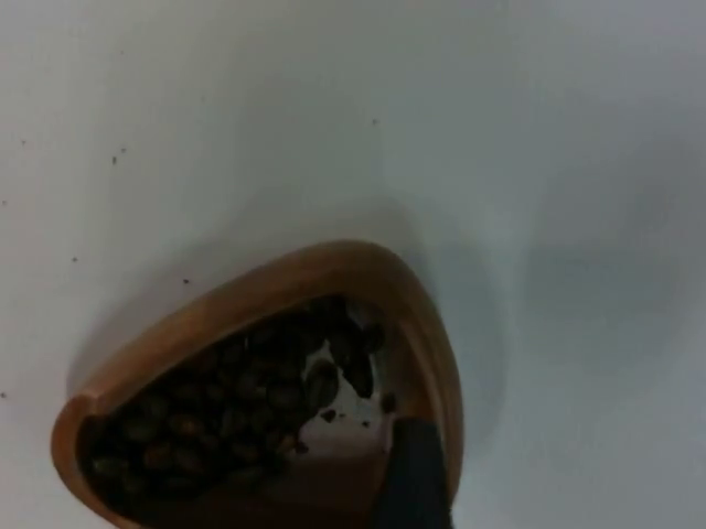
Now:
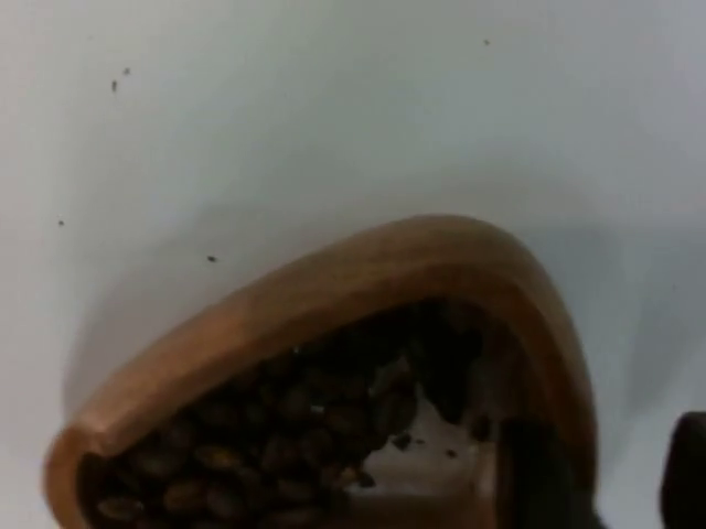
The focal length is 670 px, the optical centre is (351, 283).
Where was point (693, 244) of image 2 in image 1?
[532, 257]
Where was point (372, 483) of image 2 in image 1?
[306, 449]
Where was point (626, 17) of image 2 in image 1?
[466, 102]
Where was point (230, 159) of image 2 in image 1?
[196, 208]
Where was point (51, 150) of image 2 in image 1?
[67, 206]
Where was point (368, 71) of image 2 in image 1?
[292, 144]
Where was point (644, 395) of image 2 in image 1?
[511, 371]
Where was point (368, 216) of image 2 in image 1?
[298, 245]
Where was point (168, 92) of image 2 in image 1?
[151, 163]
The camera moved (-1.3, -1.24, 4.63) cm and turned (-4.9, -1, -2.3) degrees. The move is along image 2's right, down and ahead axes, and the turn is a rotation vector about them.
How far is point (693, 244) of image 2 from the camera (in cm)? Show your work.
Same point in image 1: (532, 257)
Lens distortion: small
Corrected for the turn = (532, 257) rotated by (4.9, 1, 2.3) degrees = (548, 207)
Disparity in x = 548 - 693 = -145 px
Pixels from centre = 548 - 351 = 197 px
Depth = (focal length · move right - pixels from centre · move ahead) / disparity = (670 · (-1.3) - 197 · 4.63) / (-145) = (-871 - 912.11) / (-145) = -1783.11 / (-145) = 12.3 cm
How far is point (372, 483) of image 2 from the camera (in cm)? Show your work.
Same point in image 1: (306, 449)
Lens distortion: small
Corrected for the turn = (306, 449) rotated by (4.9, 1, 2.3) degrees = (313, 388)
Disparity in y = 388 - 483 = -95 px
Pixels from centre = 388 - 283 = 105 px
Depth = (focal length · move down - pixels from centre · move ahead) / disparity = (670 · (-1.24) - 105 · 4.63) / (-95) = (-830.8 - 486.15) / (-95) = -1316.95 / (-95) = 13.9 cm
